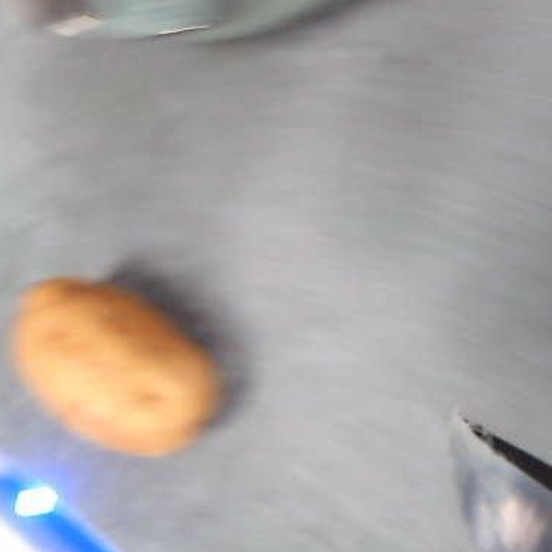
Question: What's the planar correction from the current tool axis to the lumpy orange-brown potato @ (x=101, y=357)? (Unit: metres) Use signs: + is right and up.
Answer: (-0.05, -0.05)

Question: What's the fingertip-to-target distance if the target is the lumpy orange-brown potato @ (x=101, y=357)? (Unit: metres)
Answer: 0.15

